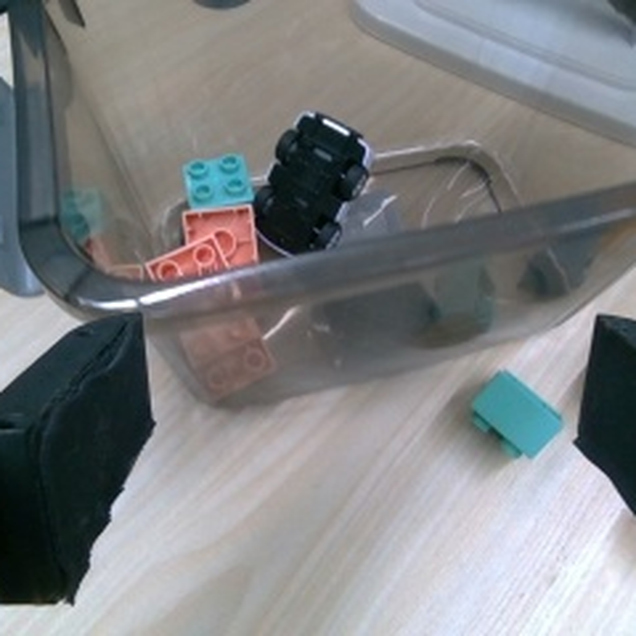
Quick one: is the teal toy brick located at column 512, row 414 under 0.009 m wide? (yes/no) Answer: no
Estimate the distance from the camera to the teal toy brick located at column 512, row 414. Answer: 0.229 m
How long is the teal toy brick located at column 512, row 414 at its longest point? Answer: 0.033 m
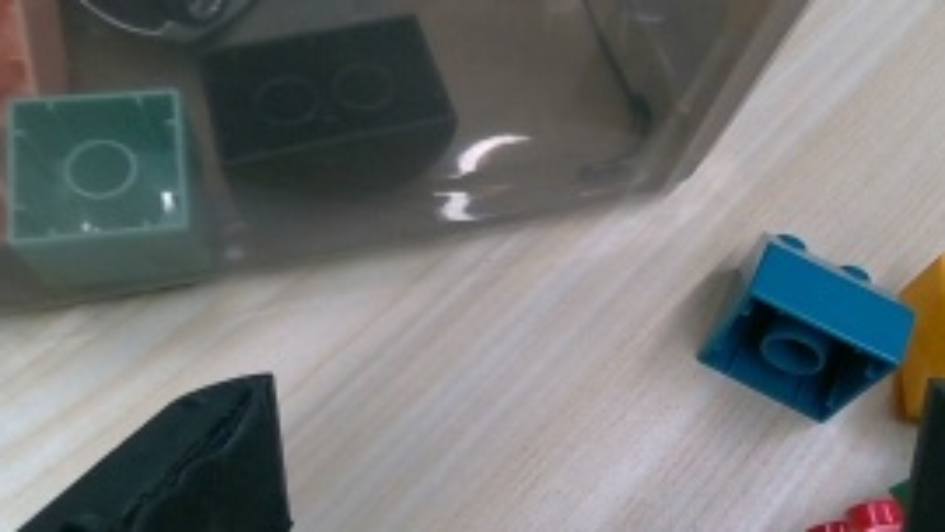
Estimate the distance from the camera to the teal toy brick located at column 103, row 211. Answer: 0.144 m
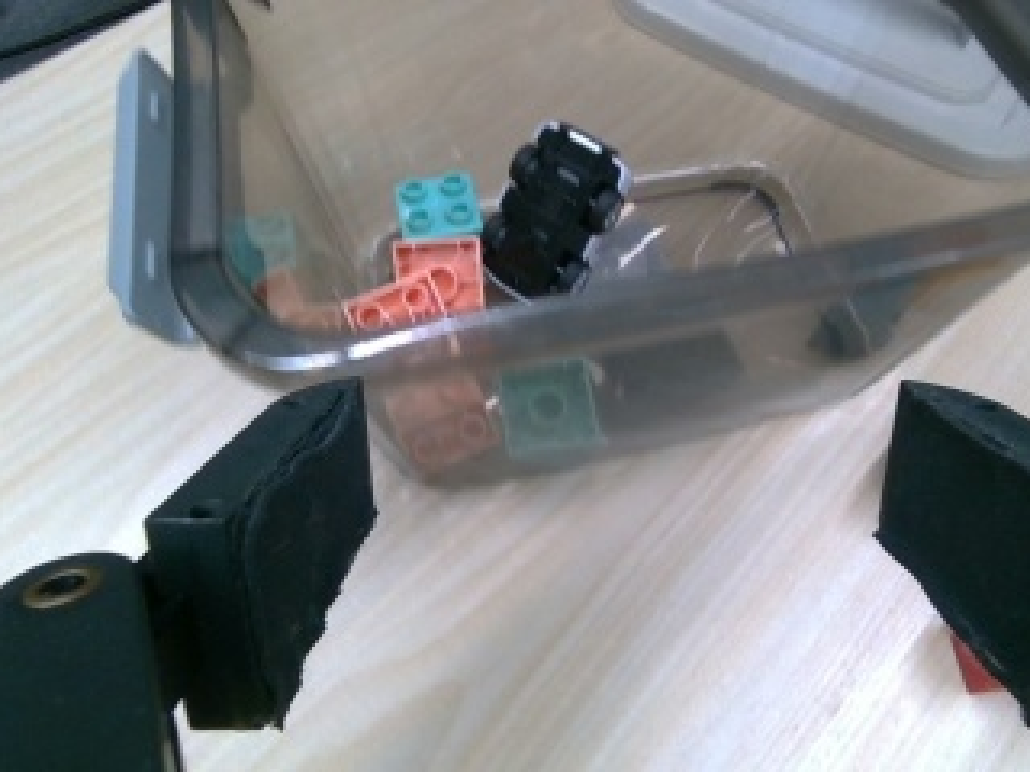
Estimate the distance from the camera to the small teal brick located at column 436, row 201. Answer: 0.281 m
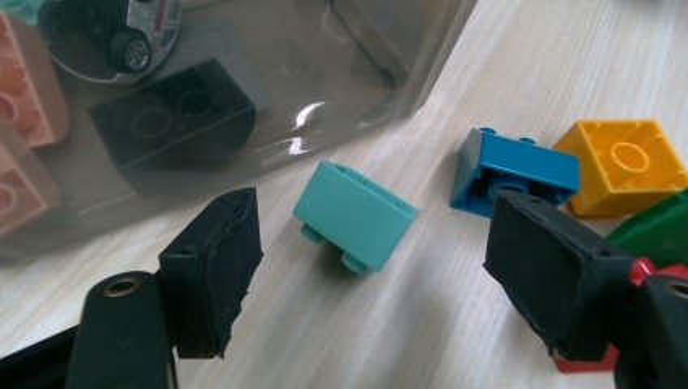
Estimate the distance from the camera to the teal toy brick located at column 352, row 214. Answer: 0.105 m
